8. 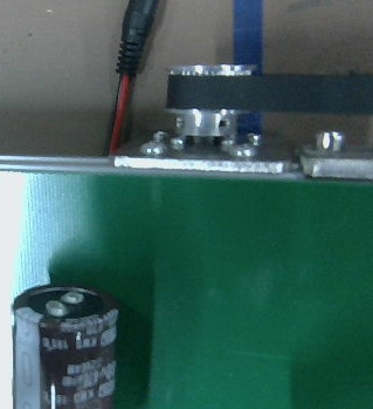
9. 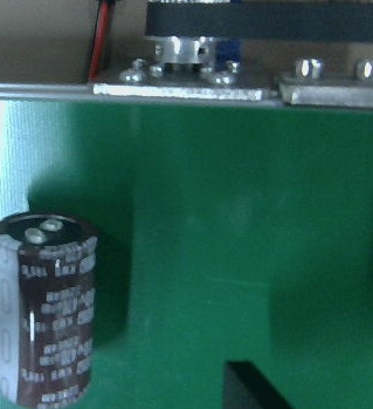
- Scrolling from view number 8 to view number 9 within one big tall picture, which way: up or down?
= down
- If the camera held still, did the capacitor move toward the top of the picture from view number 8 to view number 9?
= yes
